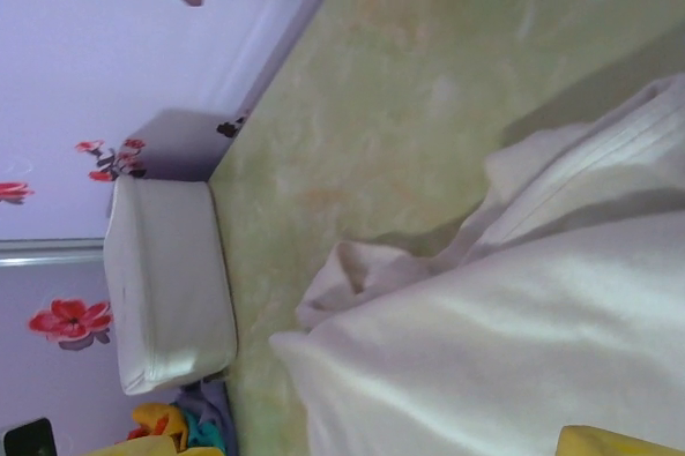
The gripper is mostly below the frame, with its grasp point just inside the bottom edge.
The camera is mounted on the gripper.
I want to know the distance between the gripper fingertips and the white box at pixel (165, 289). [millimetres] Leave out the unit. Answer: 421
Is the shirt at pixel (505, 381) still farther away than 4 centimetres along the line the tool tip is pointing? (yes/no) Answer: Yes
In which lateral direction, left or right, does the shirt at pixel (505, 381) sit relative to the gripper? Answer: right
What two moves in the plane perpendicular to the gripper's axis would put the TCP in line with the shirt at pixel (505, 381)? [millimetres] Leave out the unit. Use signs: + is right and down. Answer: (52, 32)
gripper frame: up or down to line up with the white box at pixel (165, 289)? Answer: down
